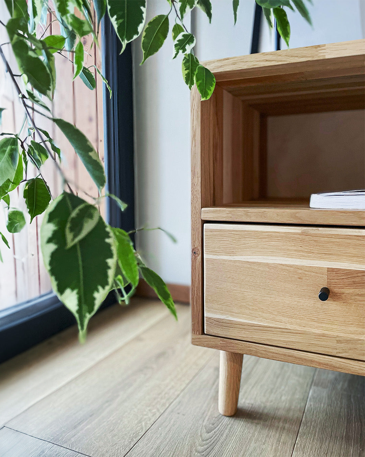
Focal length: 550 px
The width of the tapered wooden leg is 0.03m.
The real-world length of the tapered wooden leg comes to approximately 0.11m.
The tapered wooden leg has a depth from the camera of 0.95m.
